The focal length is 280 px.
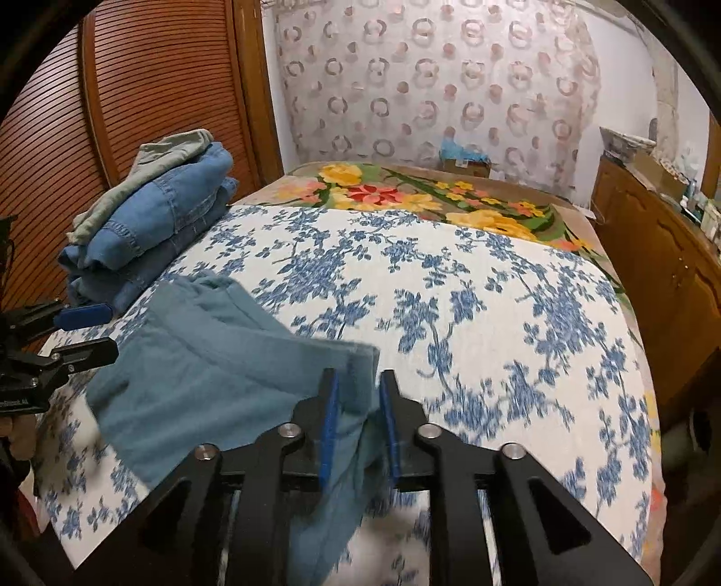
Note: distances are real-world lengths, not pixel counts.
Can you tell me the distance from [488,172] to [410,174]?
2.296ft

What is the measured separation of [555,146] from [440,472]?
2.10 m

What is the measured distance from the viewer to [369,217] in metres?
0.31

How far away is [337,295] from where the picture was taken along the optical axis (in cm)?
22.3

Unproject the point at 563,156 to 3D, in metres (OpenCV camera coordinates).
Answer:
(1.370, -1.037, 1.305)

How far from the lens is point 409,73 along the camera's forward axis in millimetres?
1348

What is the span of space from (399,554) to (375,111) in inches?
83.48

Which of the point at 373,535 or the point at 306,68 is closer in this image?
the point at 373,535

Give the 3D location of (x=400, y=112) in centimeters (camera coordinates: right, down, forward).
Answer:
(31.3, -134.4, 156.5)

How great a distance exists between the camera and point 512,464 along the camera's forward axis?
0.06m

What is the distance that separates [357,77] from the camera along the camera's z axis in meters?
1.46

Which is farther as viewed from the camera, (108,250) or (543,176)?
(543,176)

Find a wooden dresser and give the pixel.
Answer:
(667,253)

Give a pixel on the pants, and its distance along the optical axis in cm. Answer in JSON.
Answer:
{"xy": [216, 374], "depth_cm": 15.5}

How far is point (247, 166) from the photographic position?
1.11m

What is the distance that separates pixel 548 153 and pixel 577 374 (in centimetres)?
196.6

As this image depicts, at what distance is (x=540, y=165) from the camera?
1425mm

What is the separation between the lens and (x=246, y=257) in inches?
10.84

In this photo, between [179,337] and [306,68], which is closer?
[179,337]
